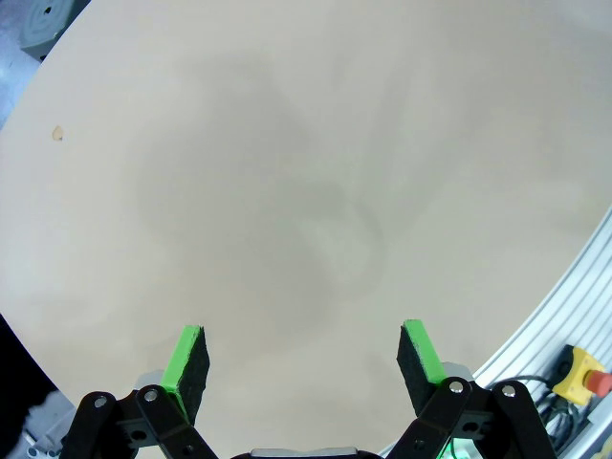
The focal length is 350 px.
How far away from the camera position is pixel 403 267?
0.981 ft

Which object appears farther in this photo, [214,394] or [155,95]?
[214,394]

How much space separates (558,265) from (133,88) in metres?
0.47

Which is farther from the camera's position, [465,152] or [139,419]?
[465,152]

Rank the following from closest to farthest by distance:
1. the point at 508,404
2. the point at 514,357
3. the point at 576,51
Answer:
the point at 508,404
the point at 576,51
the point at 514,357

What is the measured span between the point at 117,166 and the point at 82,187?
4.9cm

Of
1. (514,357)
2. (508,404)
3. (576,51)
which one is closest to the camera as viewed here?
(508,404)

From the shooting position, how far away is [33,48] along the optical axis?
0.74m

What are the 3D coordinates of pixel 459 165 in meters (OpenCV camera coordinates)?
(0.139, -0.062, 0.288)

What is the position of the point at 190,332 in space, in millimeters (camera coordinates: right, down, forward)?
(-44, 38, 127)

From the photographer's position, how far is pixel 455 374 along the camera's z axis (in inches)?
3.91

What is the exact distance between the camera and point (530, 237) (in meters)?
0.29

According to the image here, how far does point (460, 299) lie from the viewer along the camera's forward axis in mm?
299

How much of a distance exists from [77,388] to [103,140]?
296mm

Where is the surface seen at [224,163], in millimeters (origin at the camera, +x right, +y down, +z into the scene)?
(-72, -64, 298)

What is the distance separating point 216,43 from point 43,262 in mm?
305

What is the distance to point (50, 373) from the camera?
1.095 ft

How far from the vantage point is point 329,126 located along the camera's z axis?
0.29 meters

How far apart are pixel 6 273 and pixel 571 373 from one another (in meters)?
0.81

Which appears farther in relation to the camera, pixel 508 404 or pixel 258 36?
pixel 258 36

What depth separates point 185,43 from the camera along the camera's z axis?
0.948 feet

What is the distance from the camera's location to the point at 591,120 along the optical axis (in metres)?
0.27

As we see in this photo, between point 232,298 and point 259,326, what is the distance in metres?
0.04
